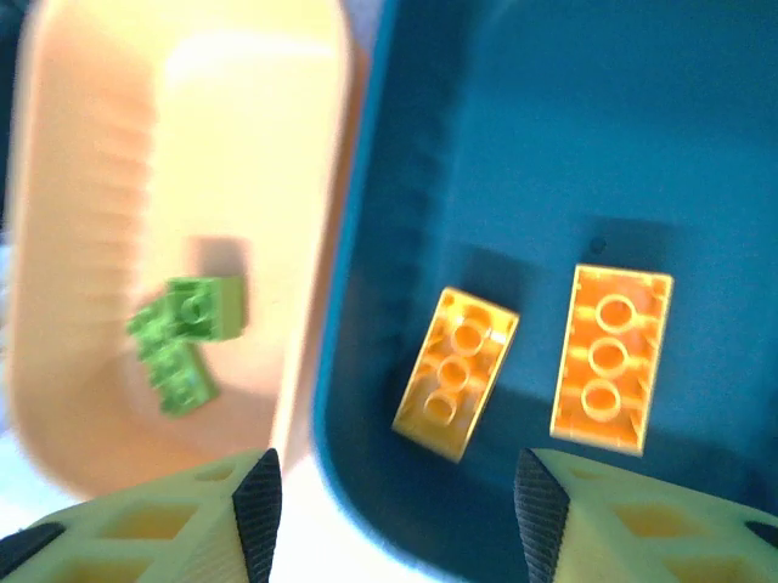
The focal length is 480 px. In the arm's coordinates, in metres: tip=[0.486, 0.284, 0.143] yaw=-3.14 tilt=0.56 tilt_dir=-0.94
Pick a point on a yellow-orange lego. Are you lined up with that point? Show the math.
Yellow-orange lego: at (471, 330)
Where the gripper would land: (486, 378)
Offset right in the image ≈ -0.006 m
Offset up in the image ≈ 0.019 m
Image right, in the arm's axes = (cos(yaw), sin(yaw)) = (cos(-3.14), sin(-3.14)) = (-1.000, -0.002)
Image up, in the arm's axes = (-sin(yaw), cos(yaw)) = (0.002, -1.000)
Move = offset right × image right + offset up × image up = -0.006 × (-1.000, -0.002) + 0.019 × (0.002, -1.000) = (0.006, -0.019) m
Target = tip + move = (0.486, 0.284) + (0.006, -0.019) = (0.492, 0.265) m
Length of the move = √(0.006² + (-0.019)²) = 0.01992 m
Lined up (within 0.02 m)? 0.01992 < 0.02, so yes
